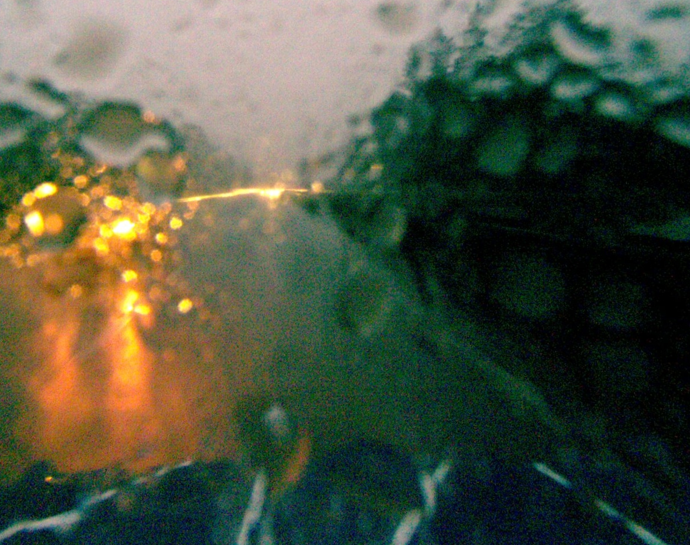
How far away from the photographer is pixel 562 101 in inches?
2202

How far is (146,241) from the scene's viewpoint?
37.8ft

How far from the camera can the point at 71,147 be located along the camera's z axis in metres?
9.86

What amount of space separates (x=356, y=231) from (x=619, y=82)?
165 feet

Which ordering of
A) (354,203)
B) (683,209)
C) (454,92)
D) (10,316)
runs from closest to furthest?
(10,316), (354,203), (683,209), (454,92)

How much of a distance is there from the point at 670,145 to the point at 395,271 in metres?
41.3

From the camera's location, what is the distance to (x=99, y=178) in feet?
33.6

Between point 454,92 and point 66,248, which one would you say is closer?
point 66,248

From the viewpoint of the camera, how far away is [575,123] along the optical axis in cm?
5772

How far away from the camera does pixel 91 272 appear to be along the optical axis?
1035cm

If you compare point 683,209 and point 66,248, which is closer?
point 66,248

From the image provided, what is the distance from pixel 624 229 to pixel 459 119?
244ft

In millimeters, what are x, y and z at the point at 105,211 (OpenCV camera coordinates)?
(-6033, -1489, 12597)

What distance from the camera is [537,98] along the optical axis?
57.7 metres

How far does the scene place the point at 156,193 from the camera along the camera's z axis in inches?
2631

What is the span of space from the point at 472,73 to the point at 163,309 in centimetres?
7745

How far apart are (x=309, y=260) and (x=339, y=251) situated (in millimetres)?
1627

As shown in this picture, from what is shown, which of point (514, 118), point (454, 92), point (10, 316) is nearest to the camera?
point (10, 316)

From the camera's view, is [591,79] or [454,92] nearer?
[591,79]

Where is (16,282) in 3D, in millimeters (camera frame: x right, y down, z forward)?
(-6460, 227, 9772)

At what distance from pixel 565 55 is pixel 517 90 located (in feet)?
18.1

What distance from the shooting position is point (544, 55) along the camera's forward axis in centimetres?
5512

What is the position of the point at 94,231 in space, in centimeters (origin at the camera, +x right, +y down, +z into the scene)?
(-515, -81, 1031)
